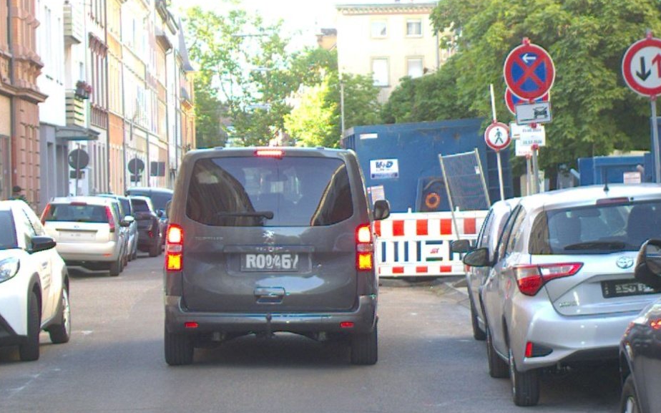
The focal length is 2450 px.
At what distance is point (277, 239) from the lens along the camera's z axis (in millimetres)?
20393

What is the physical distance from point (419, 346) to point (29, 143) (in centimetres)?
3890

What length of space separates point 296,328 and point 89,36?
59.6 meters

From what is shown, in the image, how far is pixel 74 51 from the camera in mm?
73722

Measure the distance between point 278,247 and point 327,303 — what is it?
0.61 m

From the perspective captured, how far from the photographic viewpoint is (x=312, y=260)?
20287 mm

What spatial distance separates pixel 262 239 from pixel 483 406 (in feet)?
11.3

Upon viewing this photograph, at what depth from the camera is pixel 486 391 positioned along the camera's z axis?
19.0 meters

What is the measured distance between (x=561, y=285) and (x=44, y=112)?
4605 cm

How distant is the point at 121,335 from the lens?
86.8ft

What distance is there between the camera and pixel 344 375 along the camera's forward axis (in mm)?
20036

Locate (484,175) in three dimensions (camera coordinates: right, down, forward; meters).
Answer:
(2.53, -0.52, 40.14)

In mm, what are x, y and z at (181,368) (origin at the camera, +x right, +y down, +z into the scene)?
(-1277, 1377, 20987)

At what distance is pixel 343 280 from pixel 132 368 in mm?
2095

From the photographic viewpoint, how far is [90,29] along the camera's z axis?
78430mm

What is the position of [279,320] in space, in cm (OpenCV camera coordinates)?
(-42, 93, 2031)

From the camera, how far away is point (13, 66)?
55325 mm

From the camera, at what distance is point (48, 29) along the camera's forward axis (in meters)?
63.8
